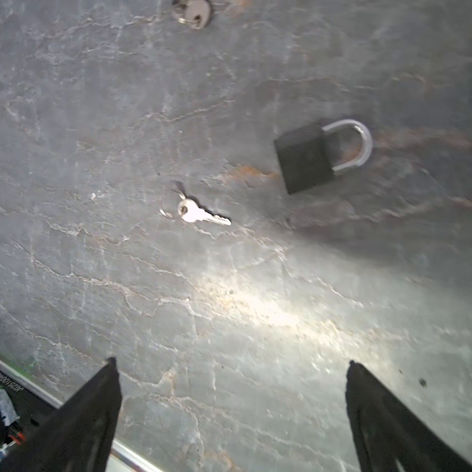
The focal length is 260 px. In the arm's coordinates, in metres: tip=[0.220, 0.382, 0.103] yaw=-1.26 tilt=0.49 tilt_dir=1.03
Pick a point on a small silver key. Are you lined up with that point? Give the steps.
Small silver key: at (198, 212)
Going straight down, the gripper lands at: (274, 292)
Gap right in the picture: about -0.053 m
Gap up in the picture: about 0.050 m
Picture right, in the arm's axes = (cos(yaw), sin(yaw)) = (cos(-1.26), sin(-1.26)) = (0.306, -0.952)
Picture up, in the arm's axes = (-sin(yaw), cos(yaw)) = (0.952, 0.306)
Move = gap right * picture right + gap up * picture up = -0.053 * (0.306, -0.952) + 0.050 * (0.952, 0.306) = (0.031, 0.066) m
New position = tip + move = (0.220, 0.382) + (0.031, 0.066) = (0.251, 0.448) m
Length of the move = sqrt(0.031^2 + 0.066^2) = 0.073 m
Lined up (within 0.02 m)? 0.073 >= 0.02, so no
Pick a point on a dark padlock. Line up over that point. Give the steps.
Dark padlock: at (312, 157)
Going straight down, the gripper lands at: (274, 292)
Gap right in the picture: about 0.024 m
Gap up in the picture: about 0.081 m
Picture right, in the arm's axes = (cos(yaw), sin(yaw)) = (cos(-1.26), sin(-1.26)) = (0.306, -0.952)
Picture up, in the arm's axes = (-sin(yaw), cos(yaw)) = (0.952, 0.306)
Move = gap right * picture right + gap up * picture up = 0.024 * (0.306, -0.952) + 0.081 * (0.952, 0.306) = (0.084, 0.002) m
New position = tip + move = (0.220, 0.382) + (0.084, 0.002) = (0.304, 0.384) m
Length of the move = sqrt(0.084^2 + 0.002^2) = 0.084 m
Lined up to begin with (within 0.02 m)? 0.084 >= 0.02, so no
